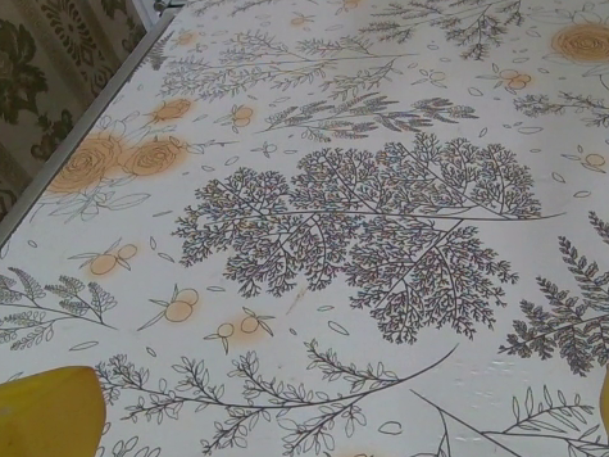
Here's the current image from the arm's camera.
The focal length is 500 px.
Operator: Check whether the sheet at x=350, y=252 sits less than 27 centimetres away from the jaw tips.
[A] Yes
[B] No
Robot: A
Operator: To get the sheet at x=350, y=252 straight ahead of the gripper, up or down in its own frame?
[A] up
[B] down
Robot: B
